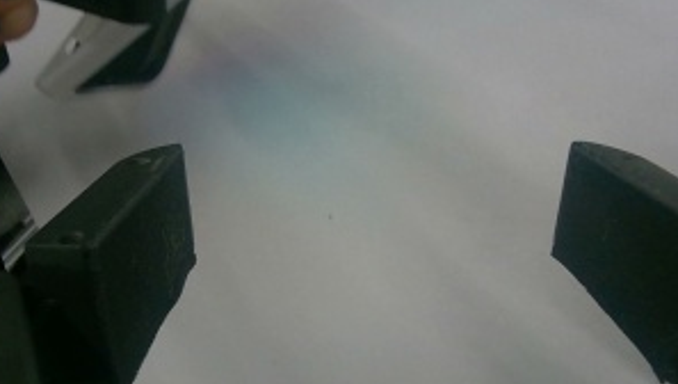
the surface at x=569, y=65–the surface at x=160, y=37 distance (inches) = 8.8
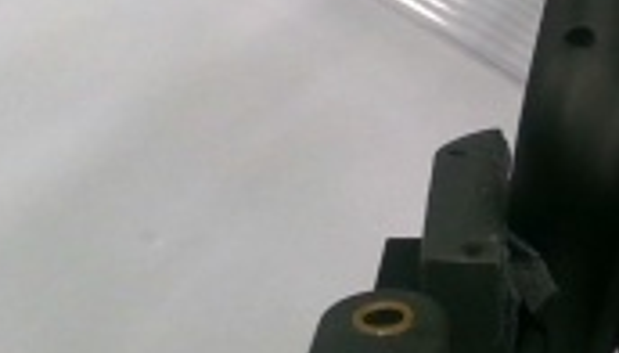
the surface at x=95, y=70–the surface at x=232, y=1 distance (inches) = 2.6
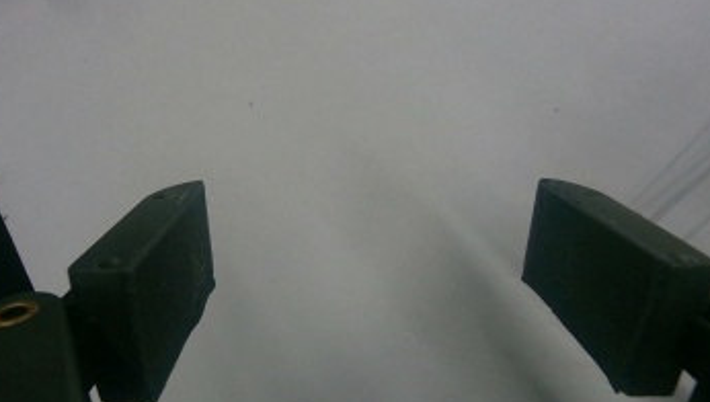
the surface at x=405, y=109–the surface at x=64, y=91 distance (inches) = 6.4
